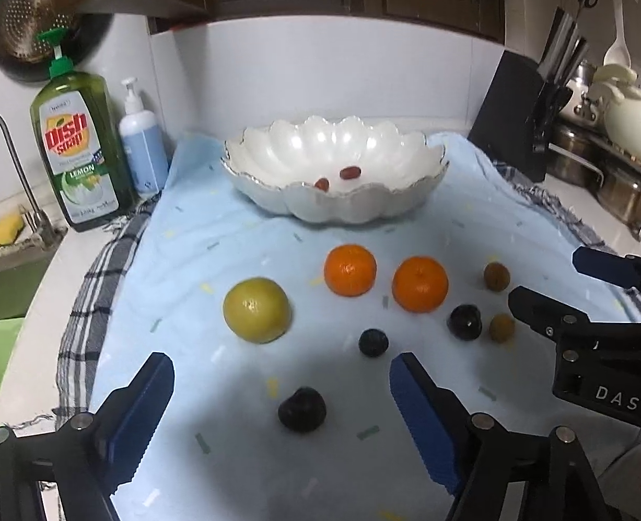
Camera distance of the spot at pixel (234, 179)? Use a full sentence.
The estimated depth of the spot at pixel (234, 179) from the camera is 13.4 inches.
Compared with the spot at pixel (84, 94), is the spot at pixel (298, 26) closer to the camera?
no
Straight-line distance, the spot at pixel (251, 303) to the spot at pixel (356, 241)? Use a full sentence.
The spot at pixel (356, 241) lies at a distance from the spot at pixel (251, 303) of about 6.2 inches.
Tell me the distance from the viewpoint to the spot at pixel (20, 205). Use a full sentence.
The spot at pixel (20, 205) is at a depth of 15.1 inches.
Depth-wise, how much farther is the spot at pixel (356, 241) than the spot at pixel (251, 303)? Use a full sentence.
The depth offset of the spot at pixel (356, 241) relative to the spot at pixel (251, 303) is 4.8 inches.
